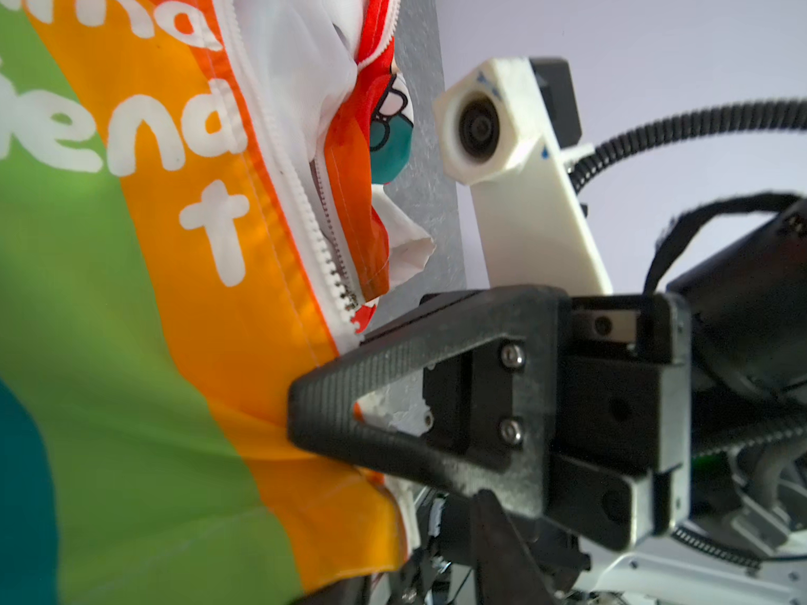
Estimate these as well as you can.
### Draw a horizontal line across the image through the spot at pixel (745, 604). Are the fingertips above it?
Yes

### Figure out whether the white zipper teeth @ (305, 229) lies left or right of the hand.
Left

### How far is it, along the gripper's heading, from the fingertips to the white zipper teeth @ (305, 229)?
~1.3 in

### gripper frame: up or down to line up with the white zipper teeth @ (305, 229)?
Up

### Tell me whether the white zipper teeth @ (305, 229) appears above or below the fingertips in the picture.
Above

